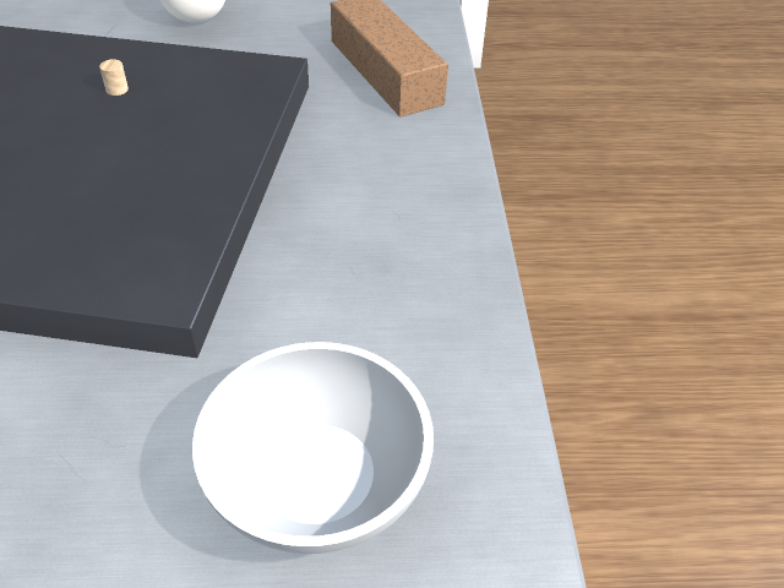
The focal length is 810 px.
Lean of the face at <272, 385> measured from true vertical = 31 degrees
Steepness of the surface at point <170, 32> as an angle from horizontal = 0 degrees
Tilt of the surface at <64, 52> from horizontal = 0 degrees
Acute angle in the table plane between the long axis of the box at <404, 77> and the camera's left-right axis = 62 degrees
